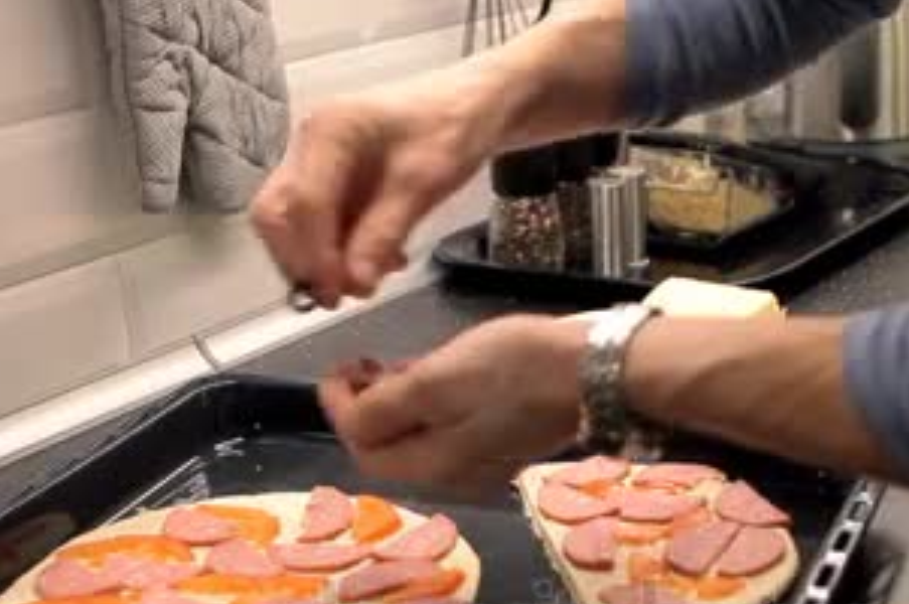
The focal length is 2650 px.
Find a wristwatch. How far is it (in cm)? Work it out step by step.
Pixel: (614, 388)
Edge pixels: (611, 309), (620, 457)
Span in the image = sqrt((620 - 611)^2 + (457 - 309)^2) = 148 px
Real span ≈ 6.0 cm
Distance from the camera = focal length * real span / span in the image = 2650 * 6.0 / 148 = 107.4 cm
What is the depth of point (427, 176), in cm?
124.1
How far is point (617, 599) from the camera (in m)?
1.19
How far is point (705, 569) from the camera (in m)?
1.21
